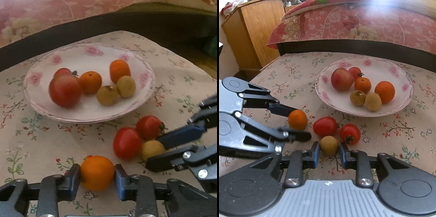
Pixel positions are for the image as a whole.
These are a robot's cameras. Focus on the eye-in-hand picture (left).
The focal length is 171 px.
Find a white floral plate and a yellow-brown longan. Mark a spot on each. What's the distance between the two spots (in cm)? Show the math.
White floral plate: pixel (146, 75), depth ≈ 22.7 cm
Yellow-brown longan: pixel (151, 149), depth ≈ 16.5 cm
Gap across the image ≈ 9.8 cm
Depth gap = 22.7 − 16.5 = 6.2 cm
Distance = √(gap across the image² + depth gap²) = √(9.8² + 6.2²) = 11.6 cm
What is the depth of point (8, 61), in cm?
28.2
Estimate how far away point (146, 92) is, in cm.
20.3
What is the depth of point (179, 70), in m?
0.28
